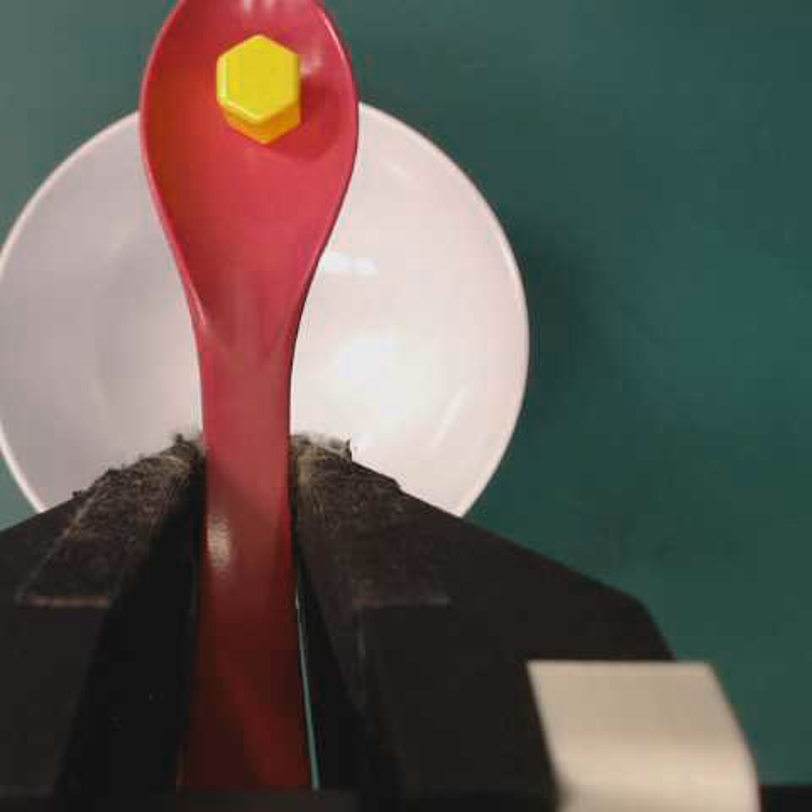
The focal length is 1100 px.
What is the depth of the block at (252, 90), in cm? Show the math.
Physical size: about 1.2 cm
Edges: (217, 90), (300, 90)
Apparent size = 300 - 217 = 83 px
Distance = focal length * physical size / apparent size = 1100 * 1.2 / 83 = 15.9 cm
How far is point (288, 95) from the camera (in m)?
0.16
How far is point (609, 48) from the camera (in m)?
0.40
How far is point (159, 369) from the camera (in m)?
0.36
